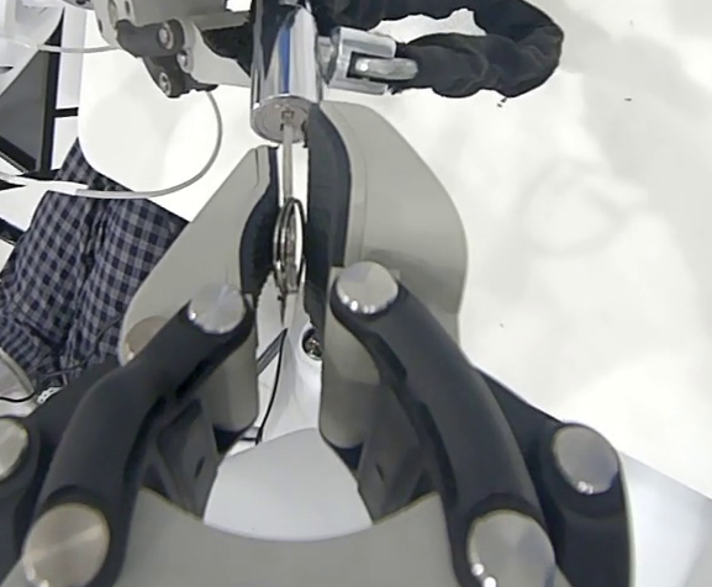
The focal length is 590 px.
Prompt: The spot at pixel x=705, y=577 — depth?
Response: ~112.9 cm

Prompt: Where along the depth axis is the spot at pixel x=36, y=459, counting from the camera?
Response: ~7.2 cm

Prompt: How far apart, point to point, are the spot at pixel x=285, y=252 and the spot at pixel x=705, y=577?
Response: ~127.5 cm

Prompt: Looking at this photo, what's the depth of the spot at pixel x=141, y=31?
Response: ~18.8 cm

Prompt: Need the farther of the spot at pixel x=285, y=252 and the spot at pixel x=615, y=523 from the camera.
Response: the spot at pixel x=285, y=252

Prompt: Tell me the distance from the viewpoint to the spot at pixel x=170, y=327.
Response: ~8.6 cm

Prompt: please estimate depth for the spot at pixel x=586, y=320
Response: ~43.5 cm

